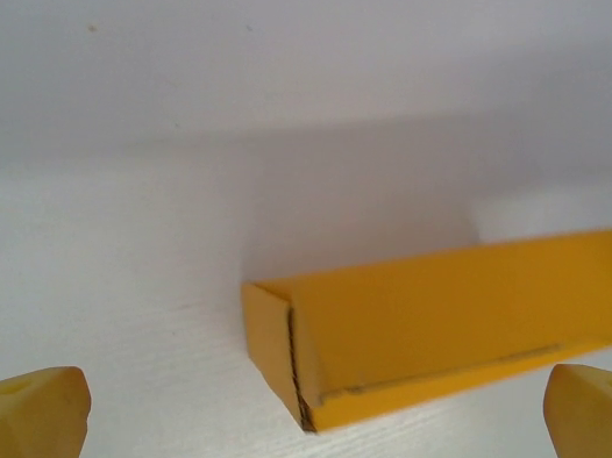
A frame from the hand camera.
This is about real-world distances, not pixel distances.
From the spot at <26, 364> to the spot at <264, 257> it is 12 cm.
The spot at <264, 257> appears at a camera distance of 24 cm.
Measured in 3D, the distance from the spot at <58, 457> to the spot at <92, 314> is 14 cm.
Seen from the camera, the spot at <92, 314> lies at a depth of 22 cm.
